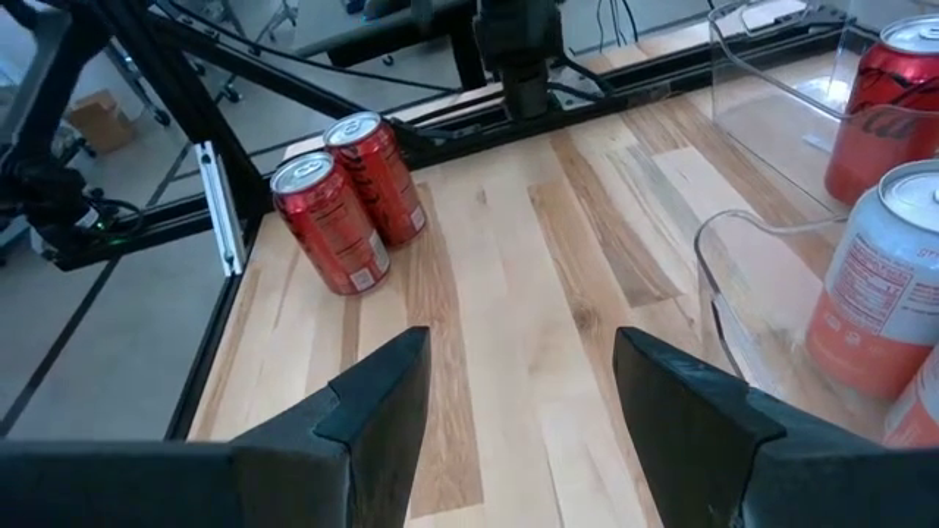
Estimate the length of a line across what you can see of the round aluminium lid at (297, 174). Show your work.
True size: about 5.4 cm
Endpoints: (271, 188), (331, 158)
Size in pixels = sqrt((331 - 271)^2 + (188 - 158)^2) = 67 px
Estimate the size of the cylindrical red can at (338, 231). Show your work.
True size: about 12.9 cm
Endpoints: (291, 160), (373, 285)
Size in pixels = sqrt((373 - 291)^2 + (285 - 160)^2) = 149 px
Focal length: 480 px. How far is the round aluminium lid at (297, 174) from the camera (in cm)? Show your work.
Depth = focal length * true size / size in pixels = 480 * 5.4 / 67 = 38.7 cm
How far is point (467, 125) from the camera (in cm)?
60.7
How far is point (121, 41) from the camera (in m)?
0.456
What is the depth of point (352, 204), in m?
0.401
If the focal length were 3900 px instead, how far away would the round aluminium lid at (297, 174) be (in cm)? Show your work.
Depth = focal length * true size / size in pixels = 3900 * 5.4 / 67 = 314.3 cm
